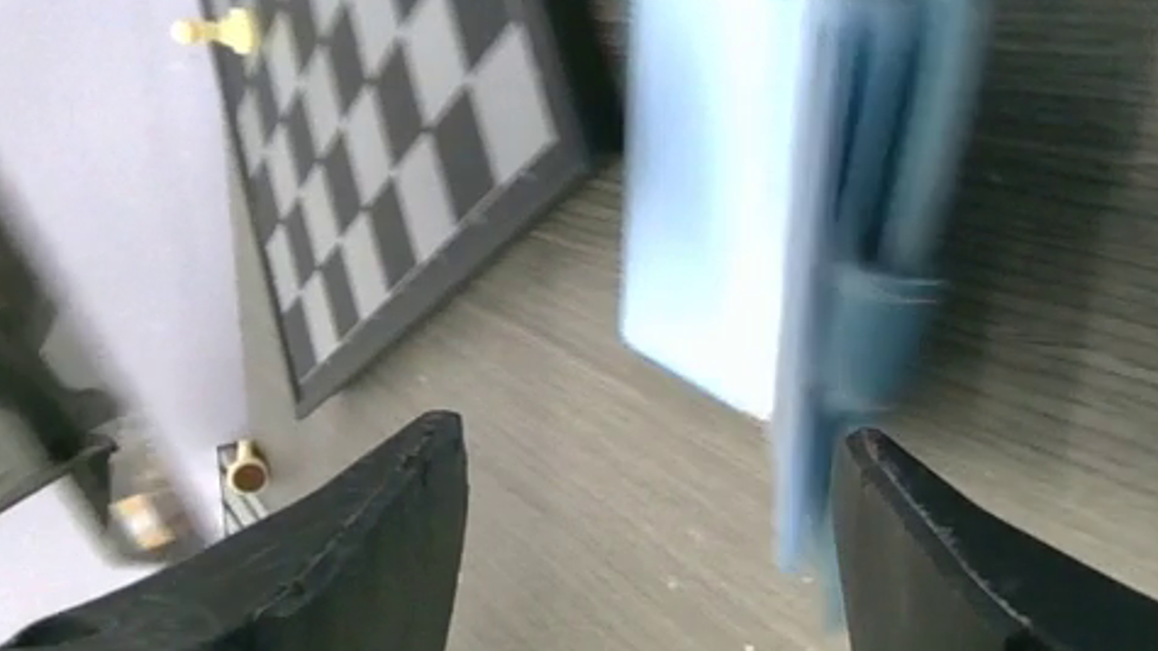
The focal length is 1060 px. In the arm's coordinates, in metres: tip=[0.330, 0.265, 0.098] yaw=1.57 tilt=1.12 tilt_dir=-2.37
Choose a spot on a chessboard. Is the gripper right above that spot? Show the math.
Chessboard: pixel (422, 101)
Spot straight below the gripper: (1021, 367)
Gap right in the image: about -0.214 m
Gap up in the image: about 0.051 m
Image right, in the arm's axes = (cos(yaw), sin(yaw)) = (cos(1.57), sin(1.57)) = (0.001, 1.000)
Image up, in the arm's axes = (-sin(yaw), cos(yaw)) = (-1.000, 0.001)
Move = gap right * image right + gap up * image up = -0.214 * (0.001, 1.000) + 0.051 * (-1.000, 0.001) = (-0.051, -0.214) m
Target = tip + move = (0.330, 0.265) + (-0.051, -0.214) = (0.279, 0.051) m
Distance to move = sqrt((-0.051)^2 + (-0.214)^2) = 0.220 m
Lined up (within 0.02 m)? 0.220 >= 0.02, so no
